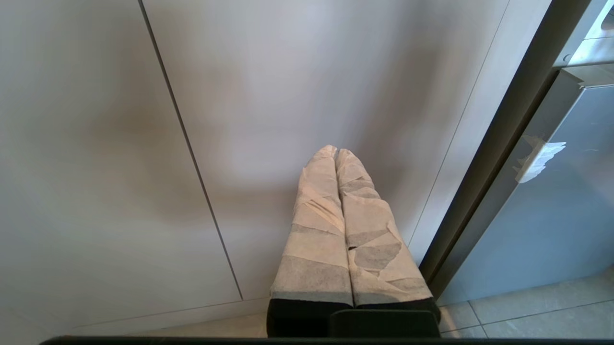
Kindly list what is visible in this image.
Taped gripper fingers, pale panels, a grey metallic structure, floor tiles.
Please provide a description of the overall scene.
Two tapered gripper fingers wrapped in beige tape extend from a black base towards smooth, pale panels with thin seams between them. A grey metallic structure with a torn white patch on its surface stands to the right. Light-coloured floor tiles are visible along the bottom.
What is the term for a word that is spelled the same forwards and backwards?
Such a word is called a palindrome.
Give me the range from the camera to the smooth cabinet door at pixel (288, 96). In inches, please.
about 18in
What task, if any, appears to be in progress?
No clear task; the gripper is empty.
